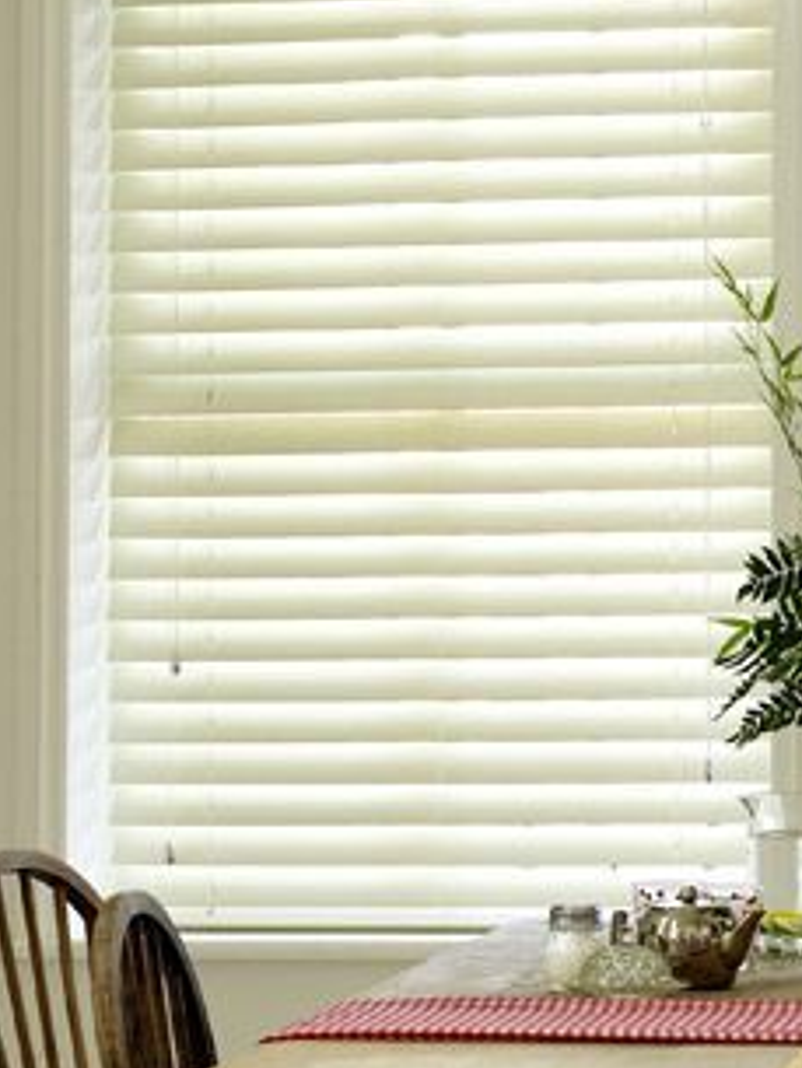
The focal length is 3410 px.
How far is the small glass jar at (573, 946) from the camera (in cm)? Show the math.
Opposite edges: (569, 903), (569, 987)
Actual size ≈ 8.2 cm
Apparent size = 987 − 903 = 84 px
Distance from the camera = focal length × actual size ÷ apparent size = 3410 × 8.2 ÷ 84 = 332.9 cm
